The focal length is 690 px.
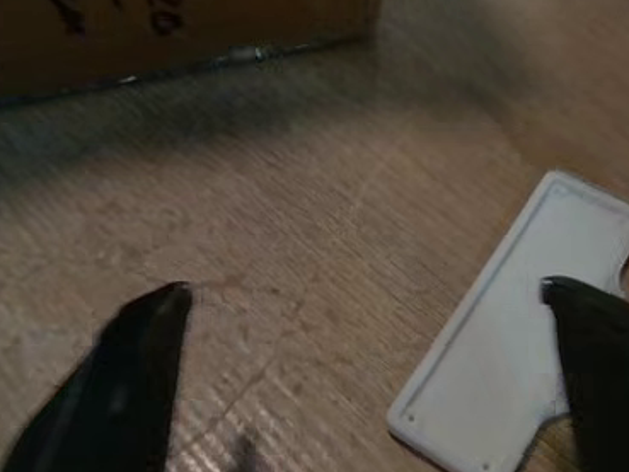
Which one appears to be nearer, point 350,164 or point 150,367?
point 150,367

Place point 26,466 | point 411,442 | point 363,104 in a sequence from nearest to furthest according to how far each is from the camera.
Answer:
1. point 26,466
2. point 411,442
3. point 363,104

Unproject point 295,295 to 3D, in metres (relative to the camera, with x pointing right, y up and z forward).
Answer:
(-0.004, -0.013, 0.157)

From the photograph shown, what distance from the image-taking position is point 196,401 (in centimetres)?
14.3

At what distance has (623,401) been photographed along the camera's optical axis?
0.275 ft

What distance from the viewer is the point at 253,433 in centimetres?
13.9

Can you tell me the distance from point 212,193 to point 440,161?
5.9 centimetres

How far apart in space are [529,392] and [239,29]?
0.125m

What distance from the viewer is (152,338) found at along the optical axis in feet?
0.299

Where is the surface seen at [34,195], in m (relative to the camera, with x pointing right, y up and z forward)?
(-0.071, 0.011, 0.176)

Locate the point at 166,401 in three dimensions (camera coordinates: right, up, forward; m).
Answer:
(-0.021, -0.023, 0.099)

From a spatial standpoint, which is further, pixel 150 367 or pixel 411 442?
pixel 411 442

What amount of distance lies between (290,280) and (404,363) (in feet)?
0.106

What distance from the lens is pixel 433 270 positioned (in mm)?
159

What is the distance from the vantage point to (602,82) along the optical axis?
0.194 metres

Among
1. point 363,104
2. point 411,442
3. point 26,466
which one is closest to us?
point 26,466

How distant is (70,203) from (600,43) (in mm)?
159

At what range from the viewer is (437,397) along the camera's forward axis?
0.141 m

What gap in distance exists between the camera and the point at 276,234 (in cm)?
16.7

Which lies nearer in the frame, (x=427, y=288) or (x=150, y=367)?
(x=150, y=367)

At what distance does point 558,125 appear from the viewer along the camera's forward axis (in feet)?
0.606
